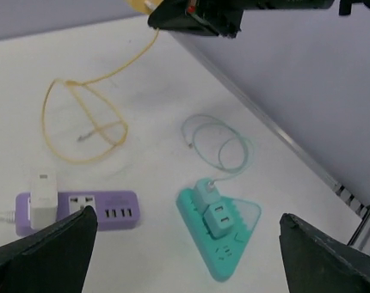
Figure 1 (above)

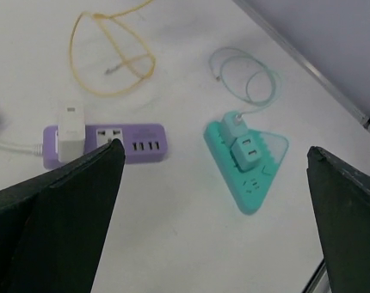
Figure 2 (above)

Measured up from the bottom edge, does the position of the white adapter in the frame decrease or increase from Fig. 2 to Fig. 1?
decrease
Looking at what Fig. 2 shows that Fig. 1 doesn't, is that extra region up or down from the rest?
down
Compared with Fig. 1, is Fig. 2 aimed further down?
yes
